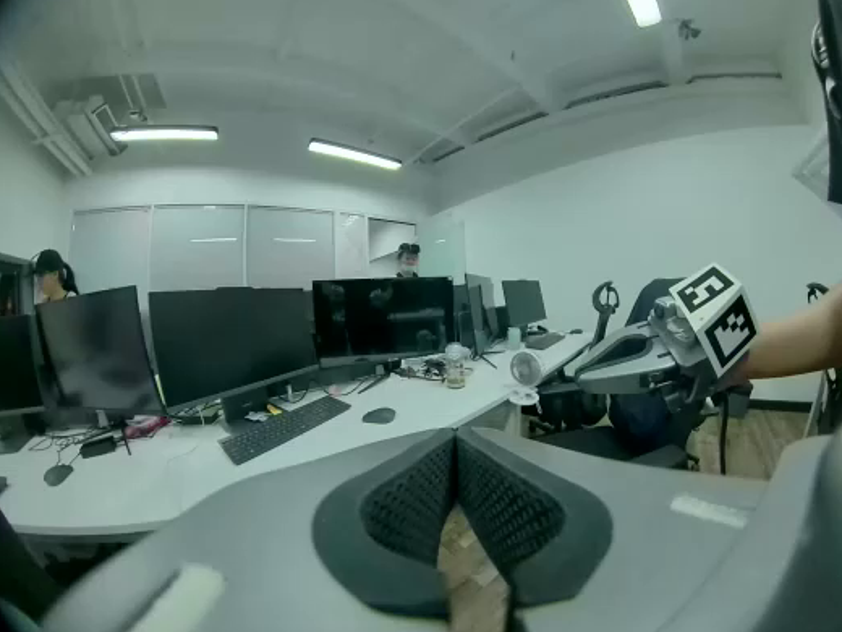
Which of the two, the mouse near (384, 414) or the black monitor near (366, 320), is further from the camera? black monitor
Ignore everything else; how wide is the black monitor near (366, 320) (millimeters)? 355
How big is the black monitor near (366, 320) along its longest side (millimeters)? 602
I need the actual distance from the black keyboard near (280, 428) to the black monitor near (366, 320), not the on-screen one. Use millimeters. 525
Please report the distance between the lens and the black keyboard near (280, 428). Use millimeters. 592
